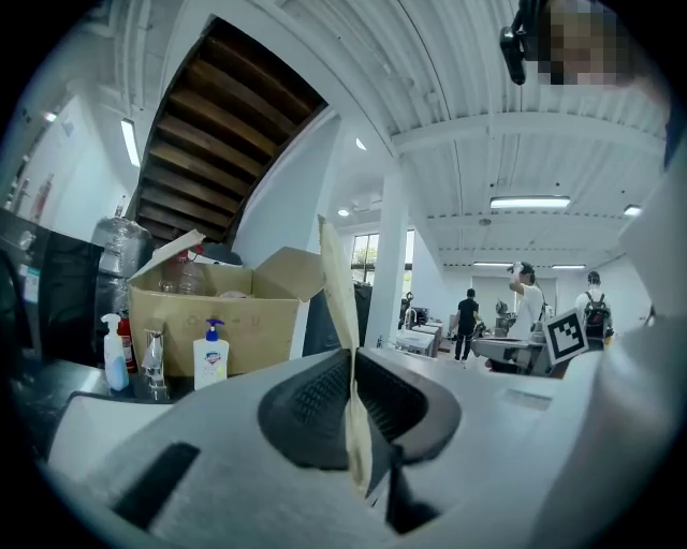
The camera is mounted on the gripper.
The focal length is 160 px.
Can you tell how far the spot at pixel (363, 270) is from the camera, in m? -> It's about 5.44 meters away.
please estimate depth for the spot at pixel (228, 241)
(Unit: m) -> Approximately 1.95 meters.
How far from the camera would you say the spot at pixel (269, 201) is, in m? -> Estimated at 1.49 meters.
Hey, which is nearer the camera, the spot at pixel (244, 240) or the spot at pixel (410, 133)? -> The spot at pixel (410, 133) is closest.
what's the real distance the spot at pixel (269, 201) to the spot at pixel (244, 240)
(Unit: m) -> That's roughly 0.60 meters.
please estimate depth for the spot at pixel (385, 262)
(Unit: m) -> 1.55 meters or so.
